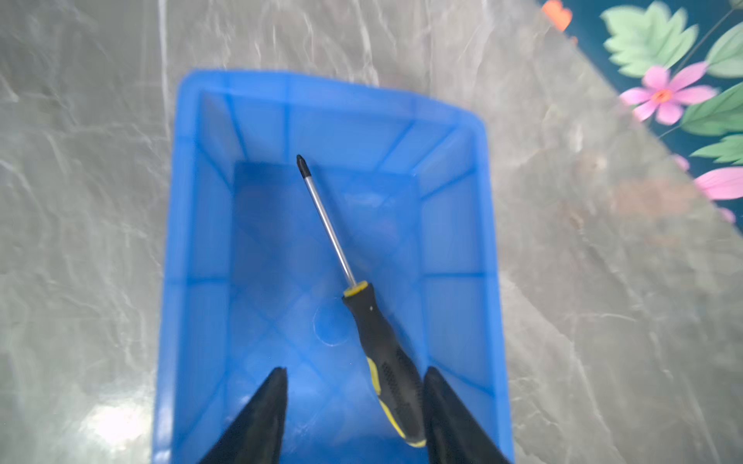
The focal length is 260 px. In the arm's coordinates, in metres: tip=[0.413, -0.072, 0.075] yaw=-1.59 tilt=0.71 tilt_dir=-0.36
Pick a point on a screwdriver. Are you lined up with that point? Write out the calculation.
Screwdriver: at (377, 341)
Spot straight below the gripper: (326, 349)
Error right in the image ≈ 0.026 m
Error up in the image ≈ 0.005 m
Image right, in the arm's axes = (cos(yaw), sin(yaw)) = (cos(-1.59), sin(-1.59)) = (-0.019, -1.000)
Image up, in the arm's axes = (-sin(yaw), cos(yaw)) = (1.000, -0.019)
Move = error right × image right + error up × image up = 0.026 × (-0.019, -1.000) + 0.005 × (1.000, -0.019) = (0.005, -0.026) m
Target = tip + move = (0.413, -0.072) + (0.005, -0.026) = (0.418, -0.098) m
Length of the move = √(0.005² + (-0.026)²) = 0.026 m
Lined up (within 0.02 m)? 0.026 ≥ 0.02, so no
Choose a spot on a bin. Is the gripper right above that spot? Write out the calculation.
Bin: at (201, 241)
Spot straight below the gripper: (326, 349)
Error right in the image ≈ -0.058 m
Error up in the image ≈ 0.050 m
Image right, in the arm's axes = (cos(yaw), sin(yaw)) = (cos(-1.59), sin(-1.59)) = (-0.019, -1.000)
Image up, in the arm's axes = (-sin(yaw), cos(yaw)) = (1.000, -0.019)
Move = error right × image right + error up × image up = -0.058 × (-0.019, -1.000) + 0.050 × (1.000, -0.019) = (0.051, 0.057) m
Target = tip + move = (0.413, -0.072) + (0.051, 0.057) = (0.464, -0.015) m
Length of the move = √(0.051² + 0.057²) = 0.076 m
Lined up (within 0.02 m)? 0.076 ≥ 0.02, so no
